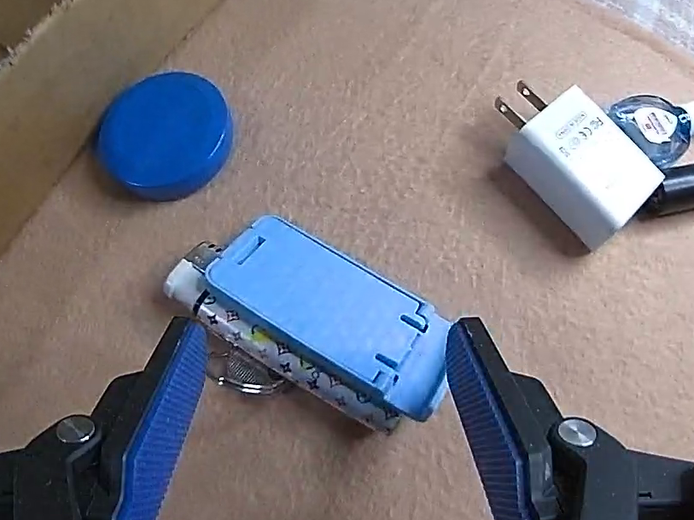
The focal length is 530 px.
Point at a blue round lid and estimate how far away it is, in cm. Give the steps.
Position in the image: (164, 135)
Endpoints: (100, 170), (228, 106)
Apparent span = sqrt((228 - 100)^2 + (170 - 106)^2) = 143 px
Physical span ≈ 5.1 cm
Distance = focal length * physical span / apparent span = 530 * 5.1 / 143 = 18.9 cm
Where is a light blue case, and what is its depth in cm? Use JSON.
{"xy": [322, 308], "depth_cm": 15.0}
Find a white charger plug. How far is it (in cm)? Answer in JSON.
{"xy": [578, 163], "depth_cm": 15.6}
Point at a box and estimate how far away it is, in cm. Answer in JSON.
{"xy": [117, 1], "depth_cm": 16.0}
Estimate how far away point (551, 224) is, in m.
0.17
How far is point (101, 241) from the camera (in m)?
0.18
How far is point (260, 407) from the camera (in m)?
0.15
